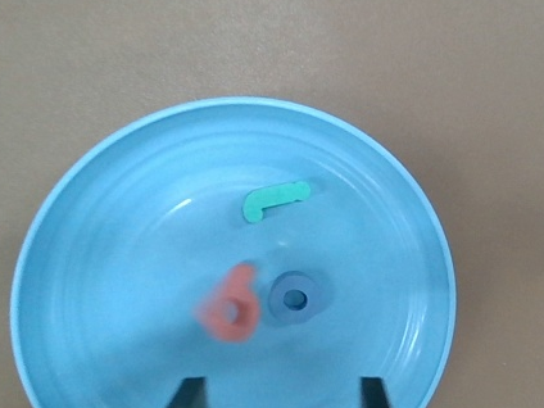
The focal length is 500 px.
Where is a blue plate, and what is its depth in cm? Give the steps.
Location: (139, 231)
Endpoints: (39, 208), (430, 397)
Size in pixels = sqrt((430 - 39)**2 + (397 - 208)**2) = 434 px
True size ~ 19.7 cm
Depth = focal length * true size / size in pixels = 500 * 19.7 / 434 = 22.7 cm
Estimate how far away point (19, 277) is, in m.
0.20
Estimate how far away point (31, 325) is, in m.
0.21
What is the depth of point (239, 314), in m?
0.24
